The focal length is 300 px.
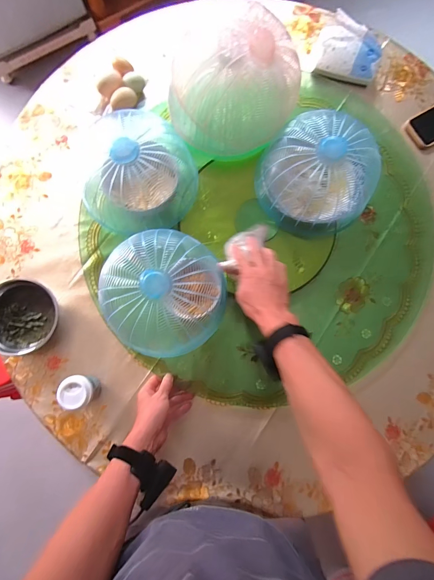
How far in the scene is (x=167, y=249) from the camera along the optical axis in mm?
528

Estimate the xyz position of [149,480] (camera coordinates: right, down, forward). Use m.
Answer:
(-0.103, 0.291, 0.463)

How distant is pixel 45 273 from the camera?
2.113ft

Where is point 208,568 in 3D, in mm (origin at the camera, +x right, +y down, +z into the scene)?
(-8, 269, 292)

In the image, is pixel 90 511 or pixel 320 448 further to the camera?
pixel 90 511

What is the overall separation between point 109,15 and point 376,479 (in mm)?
2117

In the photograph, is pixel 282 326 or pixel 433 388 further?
pixel 433 388

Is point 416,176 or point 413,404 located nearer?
point 413,404

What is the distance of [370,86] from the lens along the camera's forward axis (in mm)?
715

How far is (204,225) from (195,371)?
1.009ft

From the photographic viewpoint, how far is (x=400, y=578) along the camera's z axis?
0.699 ft

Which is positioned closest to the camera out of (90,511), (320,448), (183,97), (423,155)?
(320,448)

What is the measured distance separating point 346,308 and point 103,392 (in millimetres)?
527

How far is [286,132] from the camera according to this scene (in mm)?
596

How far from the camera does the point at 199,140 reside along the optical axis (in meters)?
0.621

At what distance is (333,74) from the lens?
70.6cm

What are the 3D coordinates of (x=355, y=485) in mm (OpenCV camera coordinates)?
(134, 189, 292)

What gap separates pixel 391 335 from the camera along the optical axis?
0.632 metres

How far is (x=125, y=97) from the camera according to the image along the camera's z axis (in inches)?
26.25

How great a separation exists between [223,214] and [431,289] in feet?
1.541

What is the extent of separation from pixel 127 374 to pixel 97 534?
282mm

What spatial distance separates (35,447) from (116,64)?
5.222 ft

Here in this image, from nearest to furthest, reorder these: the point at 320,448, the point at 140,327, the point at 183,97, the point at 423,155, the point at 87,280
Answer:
1. the point at 320,448
2. the point at 140,327
3. the point at 183,97
4. the point at 87,280
5. the point at 423,155
